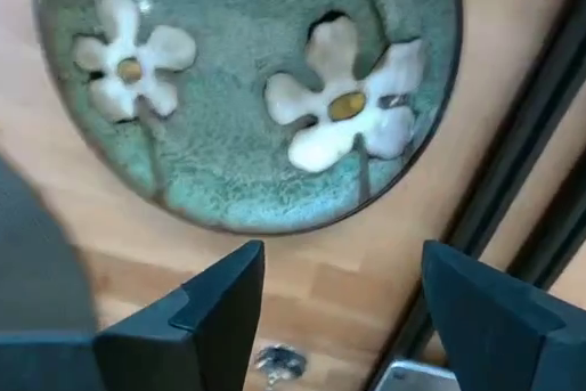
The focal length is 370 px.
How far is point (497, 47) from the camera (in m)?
0.20
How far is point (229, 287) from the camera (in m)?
0.07
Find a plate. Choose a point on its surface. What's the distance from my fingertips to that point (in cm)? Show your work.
Where the fingertips would meet: at (349, 256), depth: about 10.9 cm
Plate: at (246, 103), depth: about 21.8 cm
Forward = object depth - fingertip depth = 21.8 - 10.9 = 10.9 cm
Right of the fingertips: about -5.0 cm
Down from the fingertips: about -7.2 cm
Total distance = sqrt(forward^2 + right^2 + down^2) = sqrt(10.9^2 + (-5.0)^2 + (-7.2)^2) = 14.0 cm
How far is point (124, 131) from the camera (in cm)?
22.7
